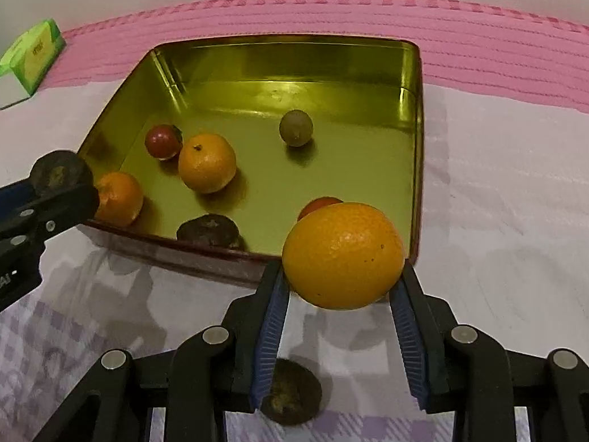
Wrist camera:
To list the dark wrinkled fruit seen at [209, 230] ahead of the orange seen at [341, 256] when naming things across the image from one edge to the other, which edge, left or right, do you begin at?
left
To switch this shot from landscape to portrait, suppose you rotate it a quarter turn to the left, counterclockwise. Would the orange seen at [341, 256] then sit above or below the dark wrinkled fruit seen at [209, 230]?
above
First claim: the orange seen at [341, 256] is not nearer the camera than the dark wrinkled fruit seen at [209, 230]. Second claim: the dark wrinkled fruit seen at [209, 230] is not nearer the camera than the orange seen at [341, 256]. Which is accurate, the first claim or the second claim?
the second claim
